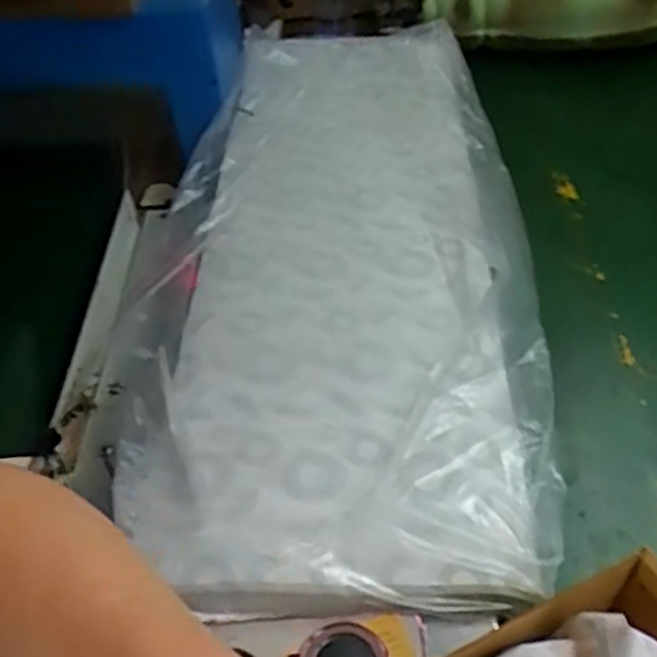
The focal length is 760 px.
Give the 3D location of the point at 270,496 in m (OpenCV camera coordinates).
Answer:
(-0.044, 0.128, 0.582)

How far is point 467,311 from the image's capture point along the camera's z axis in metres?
0.68

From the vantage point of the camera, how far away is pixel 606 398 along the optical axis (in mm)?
699

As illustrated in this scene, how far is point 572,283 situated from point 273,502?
1.370 ft

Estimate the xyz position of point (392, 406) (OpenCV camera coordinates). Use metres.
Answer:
(0.054, 0.065, 0.633)

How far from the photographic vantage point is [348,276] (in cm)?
77.9

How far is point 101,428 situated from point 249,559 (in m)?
0.32

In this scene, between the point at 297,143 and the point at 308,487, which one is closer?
the point at 308,487

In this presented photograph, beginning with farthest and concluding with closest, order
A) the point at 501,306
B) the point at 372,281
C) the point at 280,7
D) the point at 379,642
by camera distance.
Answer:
the point at 280,7
the point at 372,281
the point at 501,306
the point at 379,642

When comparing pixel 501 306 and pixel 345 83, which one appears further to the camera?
pixel 345 83

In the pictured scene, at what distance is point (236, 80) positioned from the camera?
1069mm

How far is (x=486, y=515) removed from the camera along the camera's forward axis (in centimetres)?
55.7

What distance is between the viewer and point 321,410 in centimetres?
64.3

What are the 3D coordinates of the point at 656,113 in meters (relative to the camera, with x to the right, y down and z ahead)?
(0.481, -0.316, 1.112)

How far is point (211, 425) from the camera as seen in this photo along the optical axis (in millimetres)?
638

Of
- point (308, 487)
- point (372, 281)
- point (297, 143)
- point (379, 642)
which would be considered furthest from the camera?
point (297, 143)

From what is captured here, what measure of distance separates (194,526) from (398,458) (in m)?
0.16

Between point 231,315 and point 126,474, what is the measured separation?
20.1 centimetres

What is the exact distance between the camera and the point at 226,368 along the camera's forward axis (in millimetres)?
691

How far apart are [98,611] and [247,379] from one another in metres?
0.42

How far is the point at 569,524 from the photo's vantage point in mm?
616

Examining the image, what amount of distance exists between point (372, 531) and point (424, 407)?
0.400 ft

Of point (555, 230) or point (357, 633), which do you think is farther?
point (555, 230)
